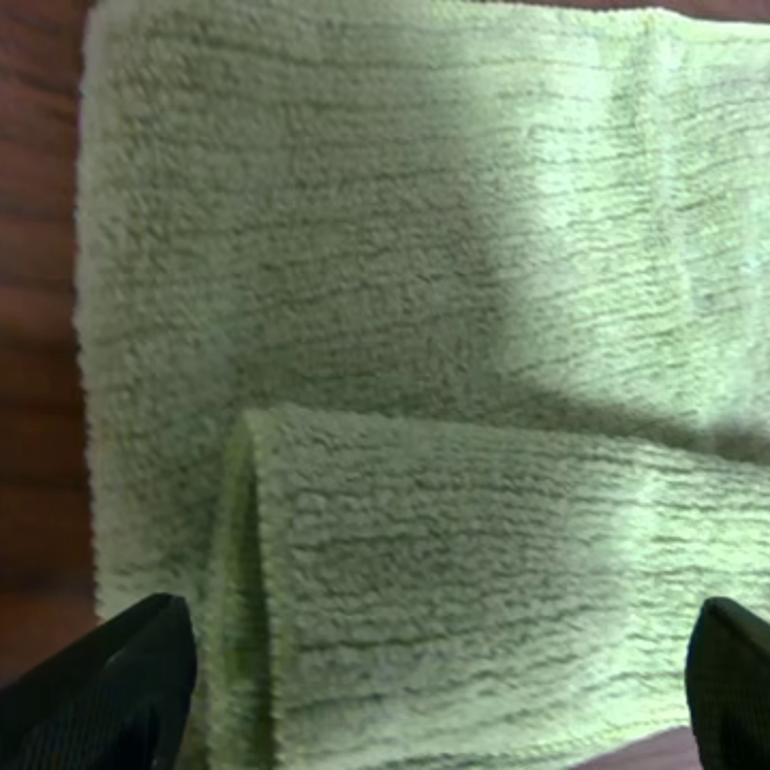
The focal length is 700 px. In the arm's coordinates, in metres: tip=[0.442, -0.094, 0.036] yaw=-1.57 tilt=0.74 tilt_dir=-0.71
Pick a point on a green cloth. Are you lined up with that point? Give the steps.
Green cloth: at (495, 223)
Going straight down, the gripper lands at: (391, 615)
Error right in the image ≈ 0.042 m
Error up in the image ≈ 0.076 m
Image right, in the arm's axes = (cos(yaw), sin(yaw)) = (cos(-1.57), sin(-1.57)) = (0.001, -1.000)
Image up, in the arm's axes = (-sin(yaw), cos(yaw)) = (1.000, 0.001)
Move = error right * image right + error up * image up = 0.042 * (0.001, -1.000) + 0.076 * (1.000, 0.001) = (0.076, -0.042) m
Goal = tip + move = (0.442, -0.094) + (0.076, -0.042) = (0.518, -0.136) m
Distance to move = sqrt(0.076^2 + (-0.042)^2) = 0.087 m
Lined up (within 0.02 m)? 0.087 >= 0.02, so no
